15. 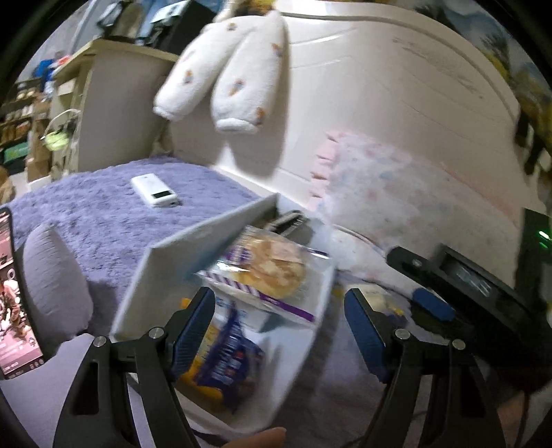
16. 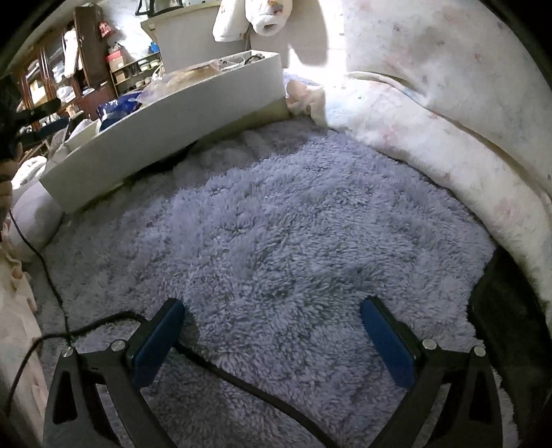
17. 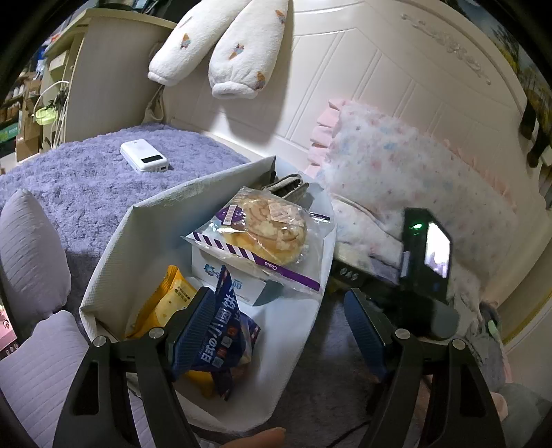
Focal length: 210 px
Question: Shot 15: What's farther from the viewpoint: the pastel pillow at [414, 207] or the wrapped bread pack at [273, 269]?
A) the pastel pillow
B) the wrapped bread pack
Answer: A)

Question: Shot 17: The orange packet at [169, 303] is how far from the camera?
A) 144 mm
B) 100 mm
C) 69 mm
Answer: A)

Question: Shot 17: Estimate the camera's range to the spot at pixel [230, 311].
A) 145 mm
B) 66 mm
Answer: A)

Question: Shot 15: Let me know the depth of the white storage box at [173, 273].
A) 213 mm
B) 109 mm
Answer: A)

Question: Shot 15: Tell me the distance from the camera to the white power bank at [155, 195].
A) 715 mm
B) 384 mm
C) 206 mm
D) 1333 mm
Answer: B)

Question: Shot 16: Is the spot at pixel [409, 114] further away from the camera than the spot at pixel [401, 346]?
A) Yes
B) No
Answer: A)

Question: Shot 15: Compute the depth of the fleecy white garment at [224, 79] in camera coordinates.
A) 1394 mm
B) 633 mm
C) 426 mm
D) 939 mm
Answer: C)

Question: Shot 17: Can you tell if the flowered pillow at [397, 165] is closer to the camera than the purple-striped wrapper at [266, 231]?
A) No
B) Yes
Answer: A)

